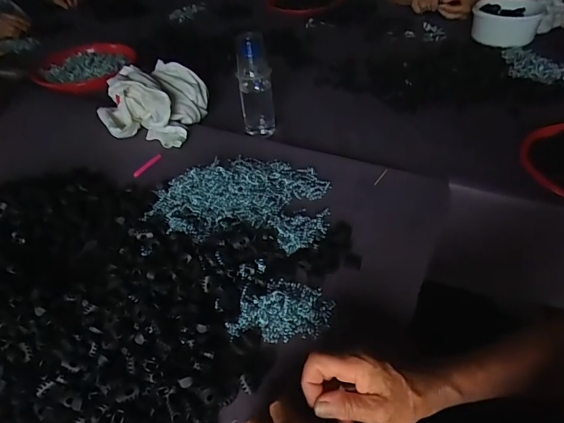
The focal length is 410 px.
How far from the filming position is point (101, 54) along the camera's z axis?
43.29 inches

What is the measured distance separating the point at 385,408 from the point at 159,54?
126.3cm

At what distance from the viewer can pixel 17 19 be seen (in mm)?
1333

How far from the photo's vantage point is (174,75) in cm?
81.2

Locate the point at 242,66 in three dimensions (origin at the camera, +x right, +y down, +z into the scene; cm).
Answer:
(-6.9, -25.2, 70.2)

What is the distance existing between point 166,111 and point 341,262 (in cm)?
42.8

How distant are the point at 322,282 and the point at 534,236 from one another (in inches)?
14.21

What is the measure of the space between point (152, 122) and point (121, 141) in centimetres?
7.0

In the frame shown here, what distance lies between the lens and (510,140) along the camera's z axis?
2.621 feet

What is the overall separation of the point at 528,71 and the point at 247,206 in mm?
738

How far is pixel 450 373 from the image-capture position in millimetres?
365

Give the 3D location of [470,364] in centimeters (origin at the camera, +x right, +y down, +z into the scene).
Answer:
(17.3, 14.1, 37.4)

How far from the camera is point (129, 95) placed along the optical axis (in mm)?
772

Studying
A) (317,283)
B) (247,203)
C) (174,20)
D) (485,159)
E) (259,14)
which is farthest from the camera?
(174,20)

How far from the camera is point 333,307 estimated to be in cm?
47.1

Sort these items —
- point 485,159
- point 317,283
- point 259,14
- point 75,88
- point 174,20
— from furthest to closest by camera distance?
point 174,20 → point 259,14 → point 75,88 → point 485,159 → point 317,283

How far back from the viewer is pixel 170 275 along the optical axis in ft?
1.549

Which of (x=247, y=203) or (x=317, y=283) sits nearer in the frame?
(x=317, y=283)

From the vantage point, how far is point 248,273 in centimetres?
50.0

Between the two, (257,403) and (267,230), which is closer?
(257,403)

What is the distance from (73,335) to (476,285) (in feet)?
2.227

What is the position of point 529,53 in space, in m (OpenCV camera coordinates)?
(0.590, -0.376, 0.967)

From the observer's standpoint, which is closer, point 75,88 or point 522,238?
point 522,238
